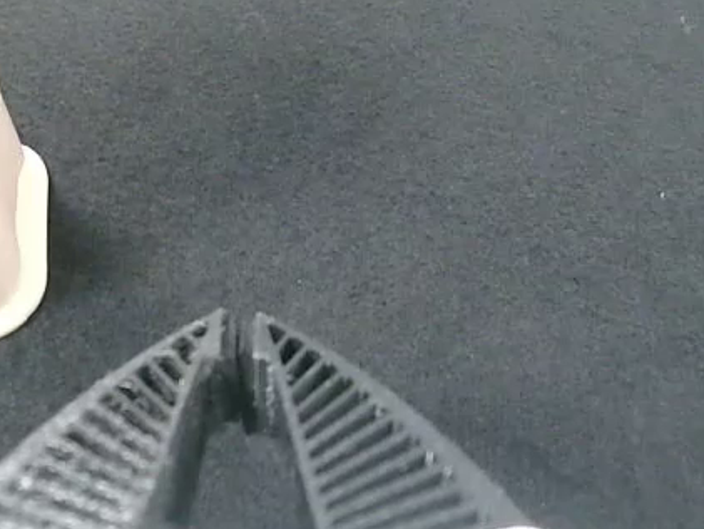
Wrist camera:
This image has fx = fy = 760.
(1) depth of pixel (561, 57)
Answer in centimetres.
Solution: 27.2 cm from the camera.
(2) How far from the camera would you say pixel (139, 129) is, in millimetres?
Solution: Somewhere near 244 mm.
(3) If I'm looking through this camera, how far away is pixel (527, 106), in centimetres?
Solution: Its depth is about 25.8 cm.
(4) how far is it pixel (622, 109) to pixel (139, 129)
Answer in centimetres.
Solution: ~16.1 cm
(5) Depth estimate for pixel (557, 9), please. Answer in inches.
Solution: Pixel (557, 9) sits about 11.2 in away.
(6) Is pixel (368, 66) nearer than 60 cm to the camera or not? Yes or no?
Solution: Yes
